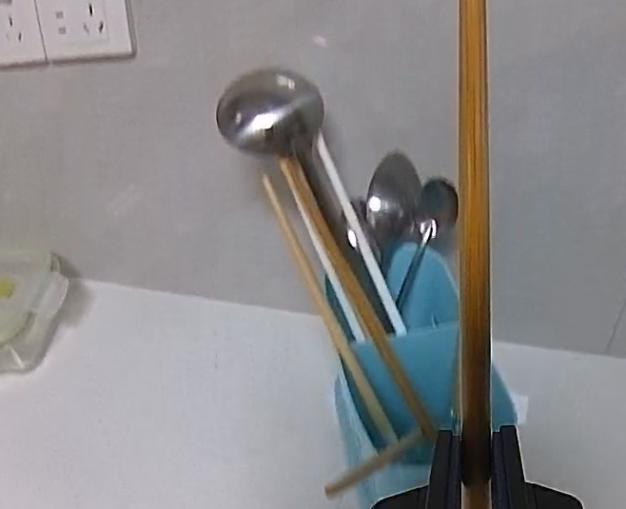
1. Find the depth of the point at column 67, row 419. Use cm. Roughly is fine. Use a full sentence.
The distance between the lens and the point at column 67, row 419 is 46 cm.
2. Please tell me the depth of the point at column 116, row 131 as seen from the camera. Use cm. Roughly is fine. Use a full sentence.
In this image, the depth of the point at column 116, row 131 is roughly 45 cm.
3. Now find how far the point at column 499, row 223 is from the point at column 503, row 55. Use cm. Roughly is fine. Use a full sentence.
The actual distance between the point at column 503, row 55 and the point at column 499, row 223 is close to 13 cm.
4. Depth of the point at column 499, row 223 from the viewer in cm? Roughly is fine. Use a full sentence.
The point at column 499, row 223 is at a depth of 40 cm.
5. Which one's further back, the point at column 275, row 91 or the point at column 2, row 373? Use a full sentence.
Comparing how far the point at column 275, row 91 and the point at column 2, row 373 are from the camera, the farther is the point at column 2, row 373.
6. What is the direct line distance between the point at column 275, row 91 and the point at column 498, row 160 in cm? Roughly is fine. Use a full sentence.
Measured point to point, the point at column 275, row 91 and the point at column 498, row 160 are 15 cm apart.
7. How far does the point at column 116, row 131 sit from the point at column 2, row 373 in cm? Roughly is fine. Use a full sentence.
The straight-line distance between the point at column 2, row 373 and the point at column 116, row 131 is 25 cm.
